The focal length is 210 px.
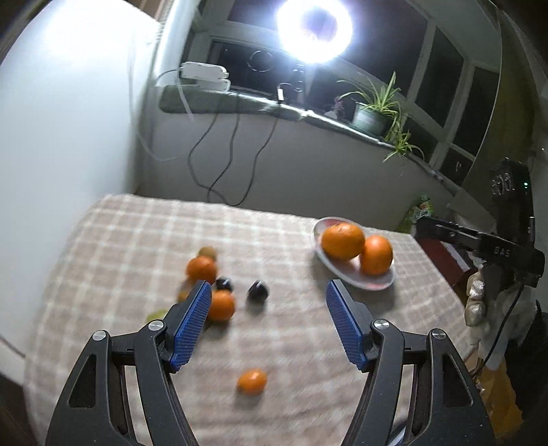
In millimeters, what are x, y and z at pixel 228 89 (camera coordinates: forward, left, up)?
(529, 125, 419)

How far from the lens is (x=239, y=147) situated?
581mm

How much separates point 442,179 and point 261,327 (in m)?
1.150

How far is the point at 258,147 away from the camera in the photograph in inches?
23.47

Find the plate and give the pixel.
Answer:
(342, 270)

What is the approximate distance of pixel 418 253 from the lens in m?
0.481

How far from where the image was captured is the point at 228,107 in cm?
50.7

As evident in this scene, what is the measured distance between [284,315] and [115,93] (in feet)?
1.680

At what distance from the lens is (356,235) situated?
313 mm

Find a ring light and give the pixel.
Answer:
(313, 29)

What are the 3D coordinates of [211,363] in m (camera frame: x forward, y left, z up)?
(0.175, 0.059, -0.137)

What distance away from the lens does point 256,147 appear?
59.4 cm

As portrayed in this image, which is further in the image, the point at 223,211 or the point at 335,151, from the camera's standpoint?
the point at 335,151

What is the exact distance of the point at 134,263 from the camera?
0.237 meters

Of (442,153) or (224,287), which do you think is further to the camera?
(442,153)

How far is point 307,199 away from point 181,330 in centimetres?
72.8

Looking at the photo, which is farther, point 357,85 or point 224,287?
point 357,85

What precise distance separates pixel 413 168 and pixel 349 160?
14.29 inches

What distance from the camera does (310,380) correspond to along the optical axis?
0.603 ft
